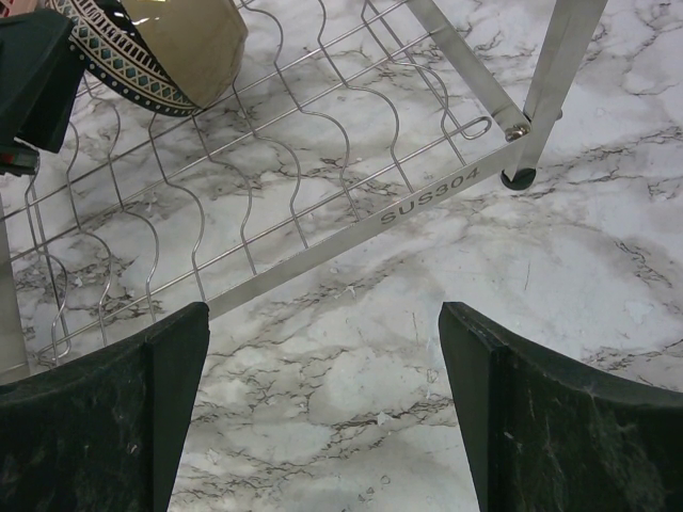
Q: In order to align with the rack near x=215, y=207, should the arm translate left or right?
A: left
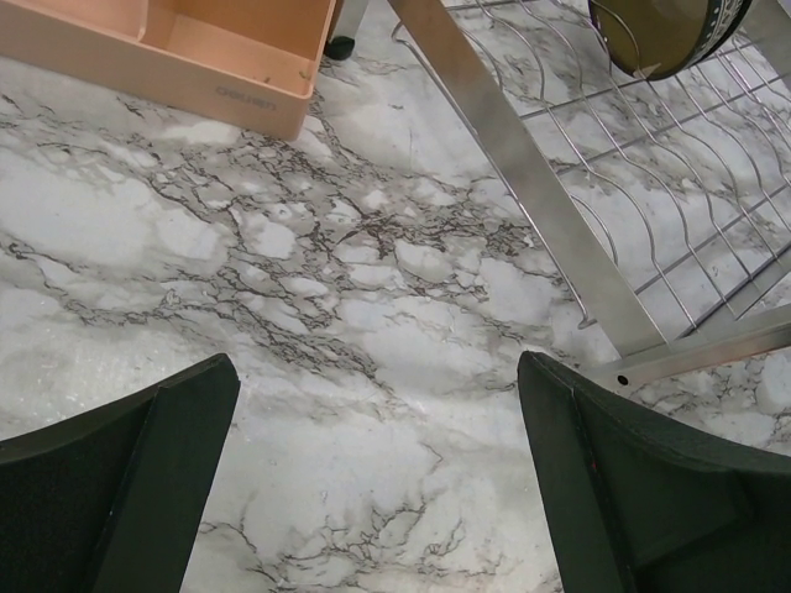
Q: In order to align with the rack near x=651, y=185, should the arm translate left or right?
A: right
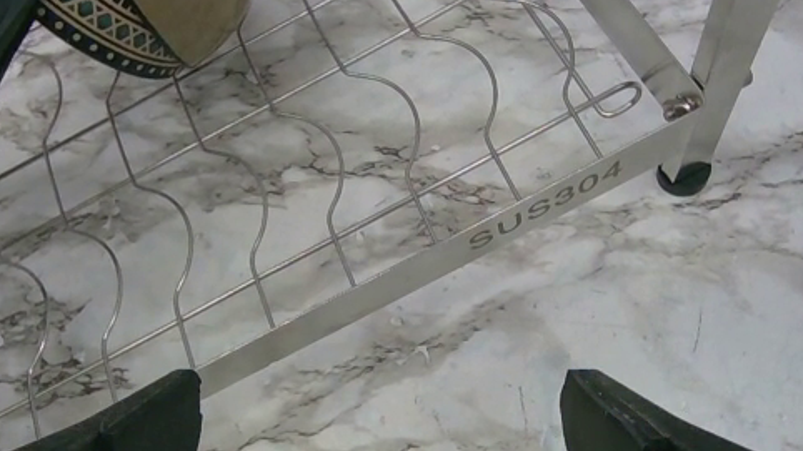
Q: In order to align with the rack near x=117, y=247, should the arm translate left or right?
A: left
